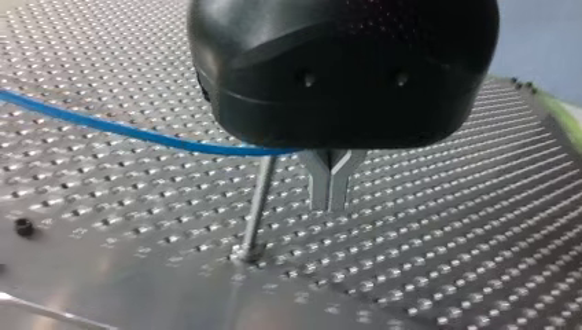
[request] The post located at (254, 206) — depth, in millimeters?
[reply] 252 millimeters.
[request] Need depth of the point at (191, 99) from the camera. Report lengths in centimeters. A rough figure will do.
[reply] 43 centimeters.
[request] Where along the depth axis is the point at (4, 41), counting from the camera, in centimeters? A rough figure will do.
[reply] 43 centimeters.
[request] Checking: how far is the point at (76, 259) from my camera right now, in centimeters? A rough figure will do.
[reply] 24 centimeters.
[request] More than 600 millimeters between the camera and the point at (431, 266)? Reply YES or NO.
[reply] NO.
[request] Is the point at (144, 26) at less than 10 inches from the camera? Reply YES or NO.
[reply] NO.
